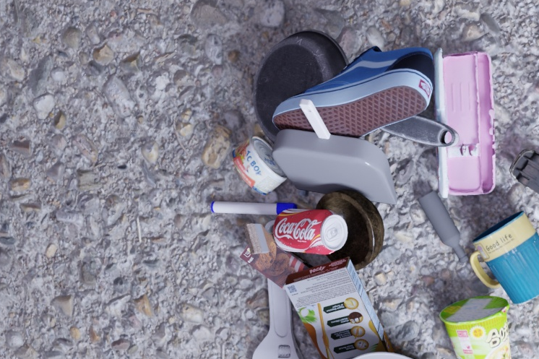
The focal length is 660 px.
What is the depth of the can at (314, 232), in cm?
96.6
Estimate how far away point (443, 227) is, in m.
0.956
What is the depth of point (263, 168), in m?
0.989
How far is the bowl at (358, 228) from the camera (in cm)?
98.8
